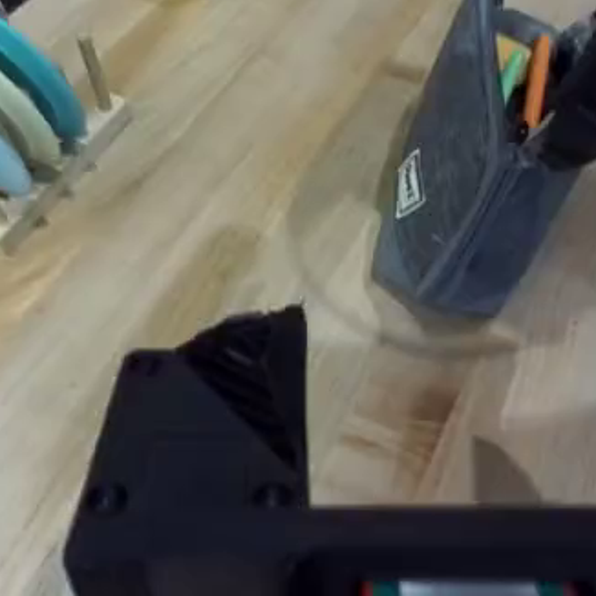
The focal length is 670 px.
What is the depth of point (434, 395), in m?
0.35
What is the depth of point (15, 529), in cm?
30.6
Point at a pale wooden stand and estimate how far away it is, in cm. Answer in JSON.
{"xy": [15, 212], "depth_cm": 38.2}
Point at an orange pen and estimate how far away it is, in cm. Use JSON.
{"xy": [540, 59], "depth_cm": 42.2}
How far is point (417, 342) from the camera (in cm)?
36.6
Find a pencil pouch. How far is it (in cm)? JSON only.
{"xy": [479, 196], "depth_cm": 31.8}
